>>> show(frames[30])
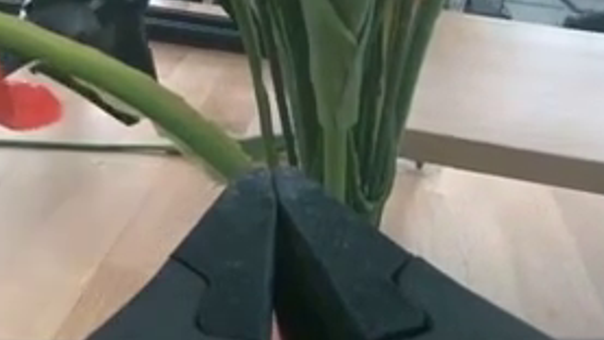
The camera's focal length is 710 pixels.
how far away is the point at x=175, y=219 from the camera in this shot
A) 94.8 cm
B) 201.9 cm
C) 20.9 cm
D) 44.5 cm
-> D)
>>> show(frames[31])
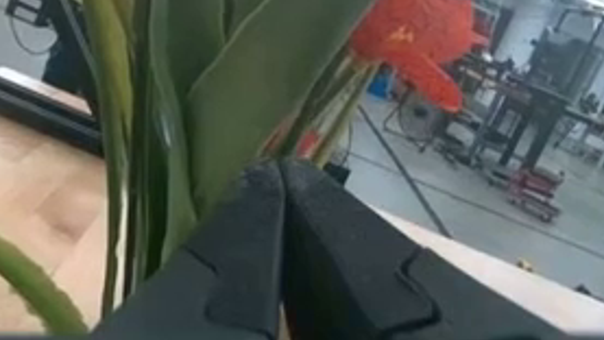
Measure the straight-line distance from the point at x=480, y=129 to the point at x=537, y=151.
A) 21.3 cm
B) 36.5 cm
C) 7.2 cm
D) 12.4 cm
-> B)
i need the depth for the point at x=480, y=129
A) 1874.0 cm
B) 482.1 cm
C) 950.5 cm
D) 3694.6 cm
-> B)
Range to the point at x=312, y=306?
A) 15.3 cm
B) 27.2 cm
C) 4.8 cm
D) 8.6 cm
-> D)
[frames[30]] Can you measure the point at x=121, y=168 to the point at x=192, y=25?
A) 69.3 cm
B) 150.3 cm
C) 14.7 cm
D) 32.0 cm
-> D)
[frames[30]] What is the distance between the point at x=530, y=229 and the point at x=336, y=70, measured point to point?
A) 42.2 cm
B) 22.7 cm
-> A)
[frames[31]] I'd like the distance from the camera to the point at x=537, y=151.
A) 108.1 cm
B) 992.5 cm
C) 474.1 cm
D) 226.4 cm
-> C)
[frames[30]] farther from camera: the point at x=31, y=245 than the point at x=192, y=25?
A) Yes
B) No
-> B)
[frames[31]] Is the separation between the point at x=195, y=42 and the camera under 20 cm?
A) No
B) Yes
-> B)
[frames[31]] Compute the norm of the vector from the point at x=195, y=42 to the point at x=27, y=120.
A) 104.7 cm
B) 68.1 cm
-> B)
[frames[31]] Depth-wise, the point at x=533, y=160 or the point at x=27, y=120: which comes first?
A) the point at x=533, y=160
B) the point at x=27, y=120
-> B)
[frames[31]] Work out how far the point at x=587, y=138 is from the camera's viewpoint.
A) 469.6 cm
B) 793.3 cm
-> A)
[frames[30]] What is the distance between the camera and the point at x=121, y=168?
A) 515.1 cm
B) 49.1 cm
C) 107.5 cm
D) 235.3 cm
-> B)
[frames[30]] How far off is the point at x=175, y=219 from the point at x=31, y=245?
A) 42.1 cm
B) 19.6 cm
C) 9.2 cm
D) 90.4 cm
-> C)
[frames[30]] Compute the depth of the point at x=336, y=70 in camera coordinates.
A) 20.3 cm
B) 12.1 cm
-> B)
